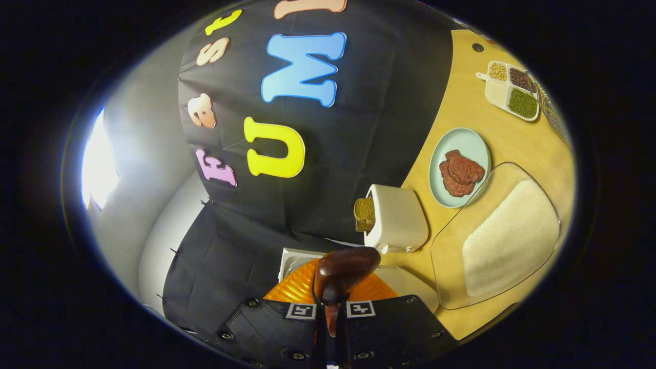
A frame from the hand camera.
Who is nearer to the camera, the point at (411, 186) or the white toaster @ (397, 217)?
white toaster @ (397, 217)

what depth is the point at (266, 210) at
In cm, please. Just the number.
96.0

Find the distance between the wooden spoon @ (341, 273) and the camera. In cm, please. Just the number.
7.5

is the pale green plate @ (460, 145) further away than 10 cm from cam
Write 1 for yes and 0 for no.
1

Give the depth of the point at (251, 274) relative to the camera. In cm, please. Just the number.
92.3

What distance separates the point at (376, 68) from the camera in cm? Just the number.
37.3

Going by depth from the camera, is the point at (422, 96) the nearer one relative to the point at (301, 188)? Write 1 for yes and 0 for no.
1

